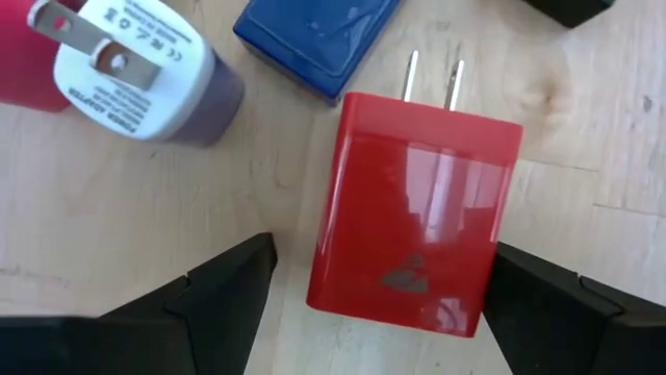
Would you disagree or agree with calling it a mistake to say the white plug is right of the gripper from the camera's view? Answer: agree
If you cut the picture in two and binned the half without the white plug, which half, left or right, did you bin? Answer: right
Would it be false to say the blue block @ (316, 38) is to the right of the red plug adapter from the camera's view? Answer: yes
